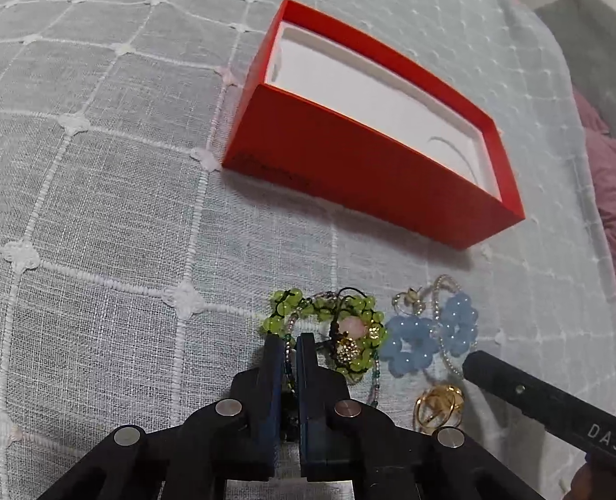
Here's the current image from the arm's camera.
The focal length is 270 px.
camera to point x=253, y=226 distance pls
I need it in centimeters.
14.8
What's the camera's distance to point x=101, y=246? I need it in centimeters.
11.1
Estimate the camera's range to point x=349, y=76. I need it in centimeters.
17.2
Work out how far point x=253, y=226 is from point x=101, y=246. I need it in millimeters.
69
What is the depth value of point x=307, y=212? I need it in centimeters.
16.7
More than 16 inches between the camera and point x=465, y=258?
no
